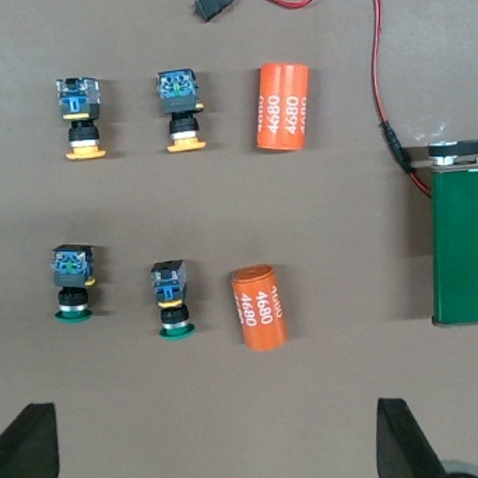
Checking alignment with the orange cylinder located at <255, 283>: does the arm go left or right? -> right
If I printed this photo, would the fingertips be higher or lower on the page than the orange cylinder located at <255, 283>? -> lower
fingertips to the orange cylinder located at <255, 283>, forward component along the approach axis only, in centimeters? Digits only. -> 38.0
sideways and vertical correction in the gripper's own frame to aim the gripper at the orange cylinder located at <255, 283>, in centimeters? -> right 1.0; down 4.6
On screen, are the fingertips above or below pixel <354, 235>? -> below
